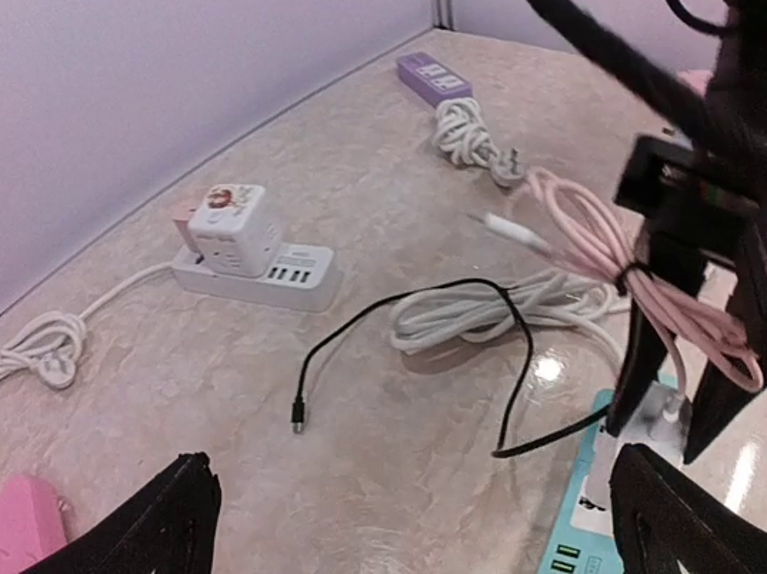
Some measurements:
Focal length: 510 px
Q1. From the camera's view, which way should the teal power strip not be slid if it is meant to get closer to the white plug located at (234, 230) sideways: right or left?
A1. Right

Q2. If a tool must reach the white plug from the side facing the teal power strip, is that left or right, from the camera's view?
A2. Right

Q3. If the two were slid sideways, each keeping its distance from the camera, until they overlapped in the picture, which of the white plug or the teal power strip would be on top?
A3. The teal power strip

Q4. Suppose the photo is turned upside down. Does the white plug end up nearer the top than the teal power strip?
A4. No

